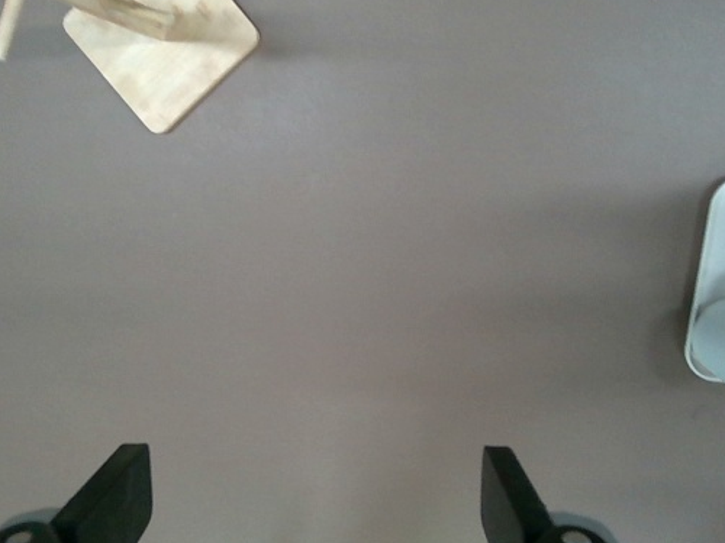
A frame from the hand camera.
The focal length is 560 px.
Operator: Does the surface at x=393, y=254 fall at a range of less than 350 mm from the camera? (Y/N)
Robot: N
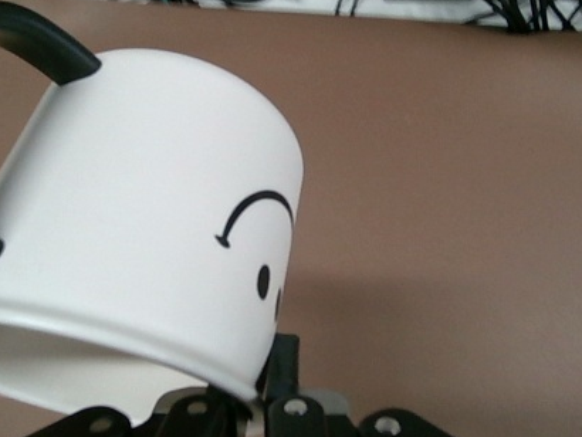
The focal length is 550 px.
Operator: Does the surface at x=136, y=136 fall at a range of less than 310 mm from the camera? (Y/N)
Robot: Y
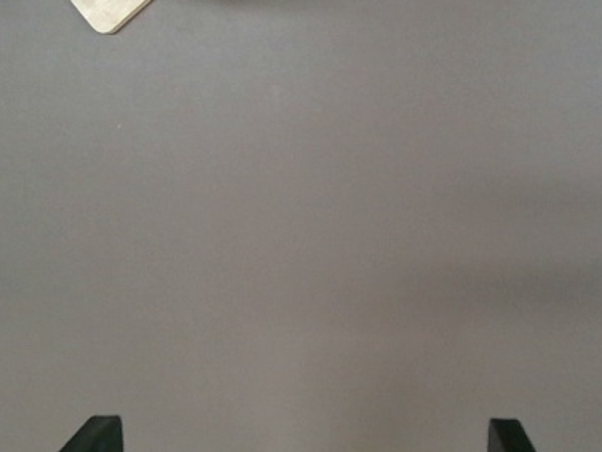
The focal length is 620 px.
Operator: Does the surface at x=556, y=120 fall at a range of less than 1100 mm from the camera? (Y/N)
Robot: Y
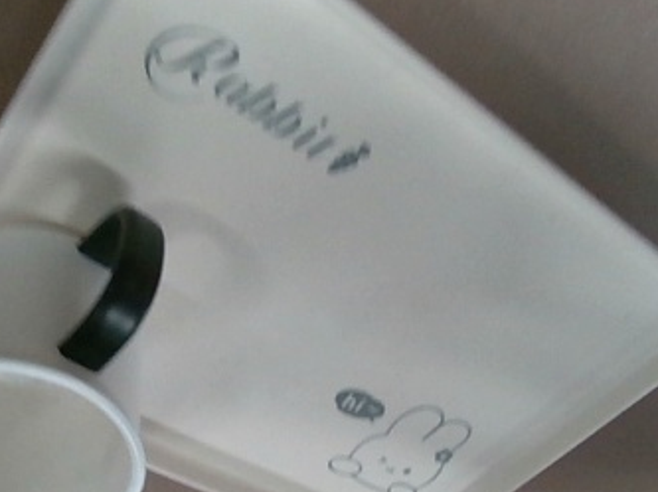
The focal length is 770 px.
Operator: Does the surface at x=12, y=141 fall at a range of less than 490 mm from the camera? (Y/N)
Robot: Y
